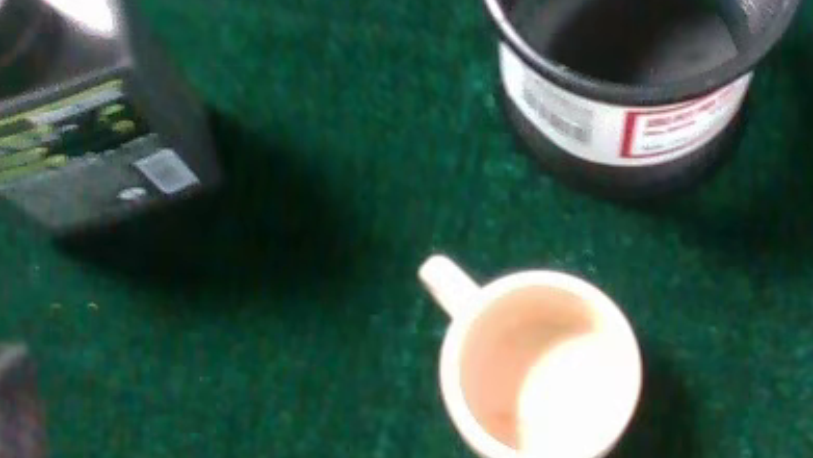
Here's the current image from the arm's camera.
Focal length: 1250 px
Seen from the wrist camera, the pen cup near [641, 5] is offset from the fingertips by 5.3 cm right.
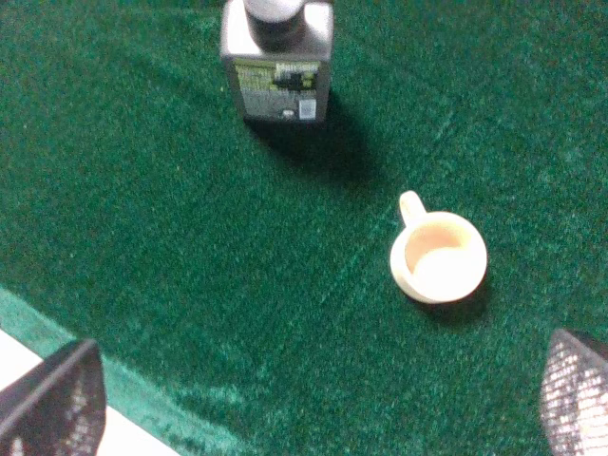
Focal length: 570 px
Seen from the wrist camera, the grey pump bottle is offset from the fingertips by 1.8 cm left.
